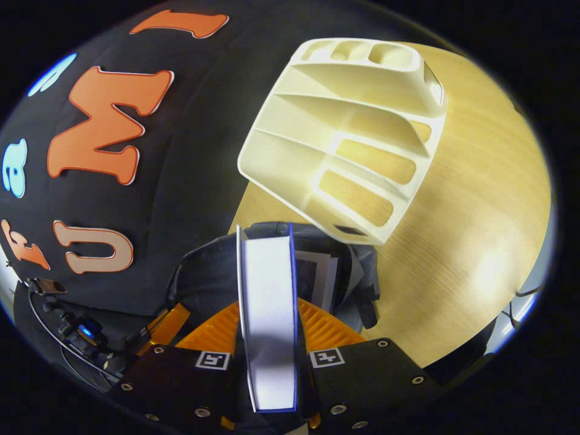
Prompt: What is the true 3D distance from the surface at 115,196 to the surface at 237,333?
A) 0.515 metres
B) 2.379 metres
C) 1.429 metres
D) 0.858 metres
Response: A

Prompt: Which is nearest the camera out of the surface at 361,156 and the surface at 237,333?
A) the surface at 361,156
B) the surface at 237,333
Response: B

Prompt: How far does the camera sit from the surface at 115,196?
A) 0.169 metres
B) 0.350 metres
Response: B

